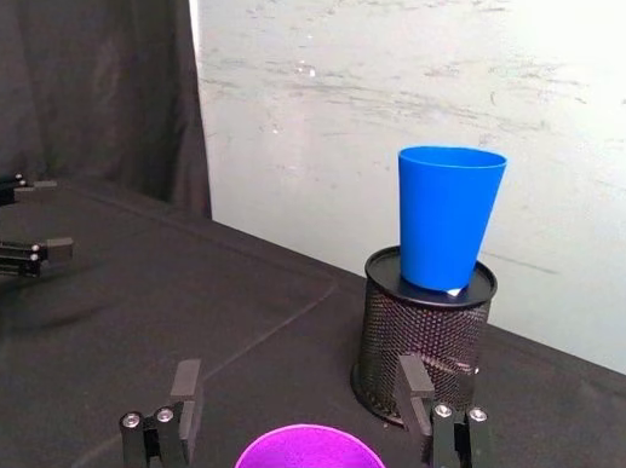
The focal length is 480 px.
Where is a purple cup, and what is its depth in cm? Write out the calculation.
Location: (304, 446)
Edge pixels: (242, 453), (373, 451)
Span in the image = √((373 − 242)² + (453 − 451)²) = 131 px
Real span ≈ 5.5 cm
Distance = focal length × real span / span in the image = 480 × 5.5 / 131 = 20.2 cm
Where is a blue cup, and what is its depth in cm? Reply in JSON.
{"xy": [449, 184], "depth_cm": 26.9}
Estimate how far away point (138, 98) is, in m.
0.951
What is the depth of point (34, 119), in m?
0.825
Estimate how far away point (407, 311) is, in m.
0.293
